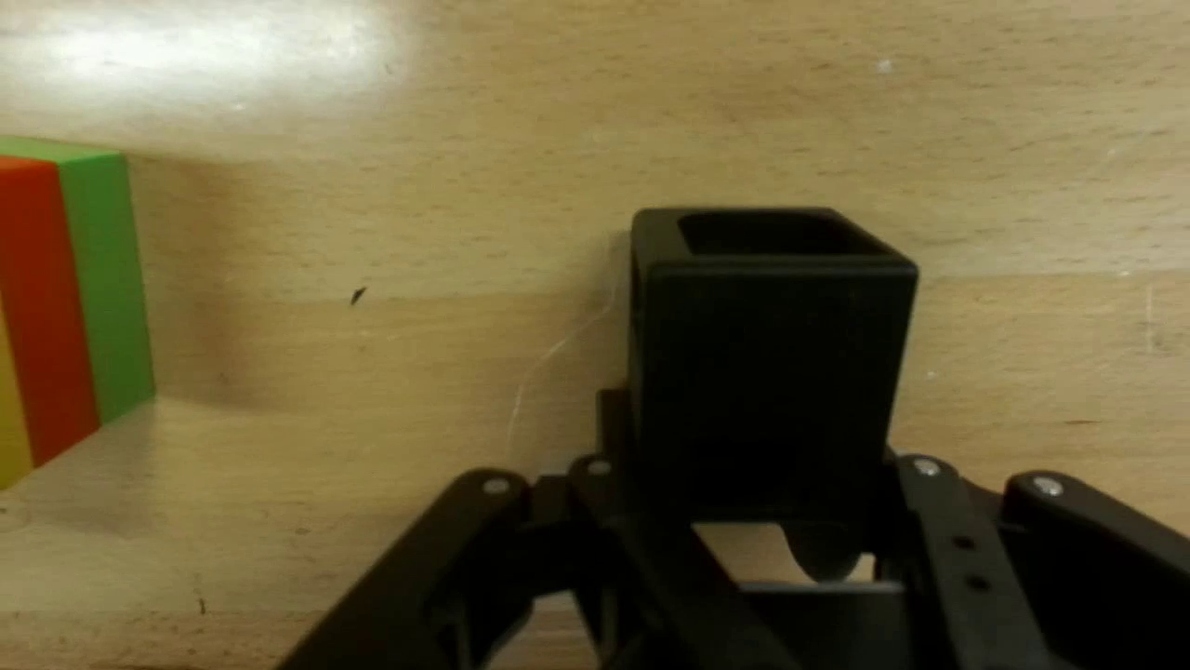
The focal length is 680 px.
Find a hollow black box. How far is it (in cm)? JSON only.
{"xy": [770, 289], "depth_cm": 11.2}
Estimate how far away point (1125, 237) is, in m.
0.150
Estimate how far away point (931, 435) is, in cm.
17.1
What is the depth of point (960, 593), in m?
0.085
